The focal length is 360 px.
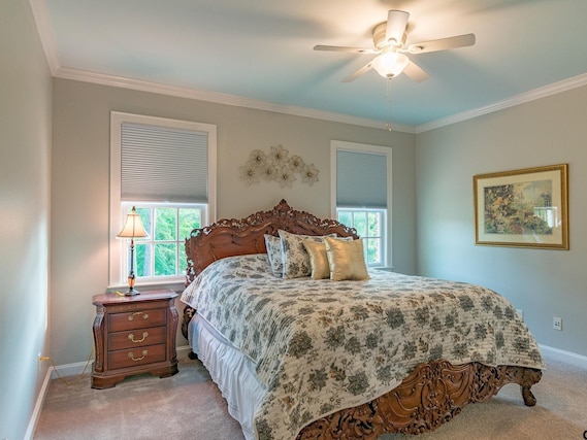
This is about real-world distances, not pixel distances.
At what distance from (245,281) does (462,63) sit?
2524 millimetres

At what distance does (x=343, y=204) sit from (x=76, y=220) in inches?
111

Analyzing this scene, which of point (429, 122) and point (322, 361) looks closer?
point (322, 361)

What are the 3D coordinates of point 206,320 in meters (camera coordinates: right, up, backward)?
(-0.70, -0.82, -2.97)

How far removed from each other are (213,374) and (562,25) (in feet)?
11.3

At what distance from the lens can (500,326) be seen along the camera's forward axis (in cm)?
241

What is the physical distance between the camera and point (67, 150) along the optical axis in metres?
3.22

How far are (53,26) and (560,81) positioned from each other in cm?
420

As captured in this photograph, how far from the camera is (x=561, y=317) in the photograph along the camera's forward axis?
342cm

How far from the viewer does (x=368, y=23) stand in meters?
2.41

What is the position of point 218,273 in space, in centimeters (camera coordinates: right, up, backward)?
(-64, -46, -315)

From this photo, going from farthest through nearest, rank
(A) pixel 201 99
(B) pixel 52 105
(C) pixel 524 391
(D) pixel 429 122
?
(D) pixel 429 122, (A) pixel 201 99, (B) pixel 52 105, (C) pixel 524 391

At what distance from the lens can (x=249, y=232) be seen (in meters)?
3.81

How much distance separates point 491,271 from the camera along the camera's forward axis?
407 centimetres

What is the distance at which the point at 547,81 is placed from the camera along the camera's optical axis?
3.34 m

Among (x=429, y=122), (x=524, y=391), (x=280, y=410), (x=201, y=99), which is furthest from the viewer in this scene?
(x=429, y=122)

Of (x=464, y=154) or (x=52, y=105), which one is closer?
(x=52, y=105)

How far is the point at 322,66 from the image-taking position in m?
3.09

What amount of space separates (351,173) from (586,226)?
96.4 inches

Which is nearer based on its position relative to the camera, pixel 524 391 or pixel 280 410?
pixel 280 410

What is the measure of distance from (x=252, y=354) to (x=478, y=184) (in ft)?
11.2

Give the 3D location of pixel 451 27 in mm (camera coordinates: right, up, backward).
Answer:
(1073, 1309, -2440)

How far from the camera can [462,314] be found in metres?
2.28
